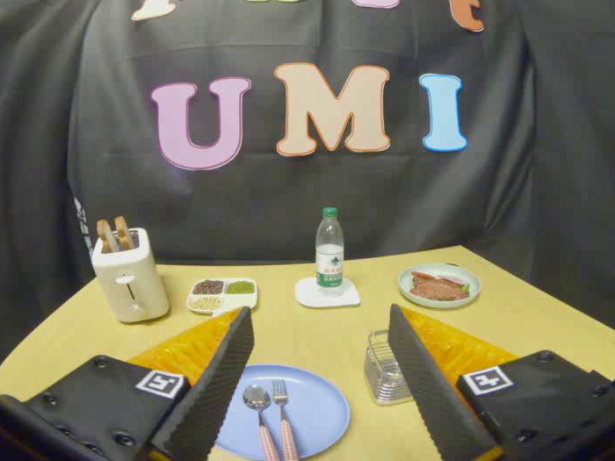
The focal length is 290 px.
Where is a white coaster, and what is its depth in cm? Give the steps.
Pixel: (314, 298)
Edges: (295, 291), (357, 291)
Span in pixels = 357 - 295 = 62 px
Physical span ≈ 14.2 cm
Depth = focal length × physical span / span in pixels = 290 × 14.2 / 62 = 66.4 cm
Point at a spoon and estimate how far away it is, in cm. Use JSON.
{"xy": [256, 399], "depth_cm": 30.1}
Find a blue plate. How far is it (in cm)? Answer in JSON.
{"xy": [318, 414], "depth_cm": 28.1}
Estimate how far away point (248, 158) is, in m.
0.786
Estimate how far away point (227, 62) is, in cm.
72.4
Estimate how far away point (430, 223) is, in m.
0.888
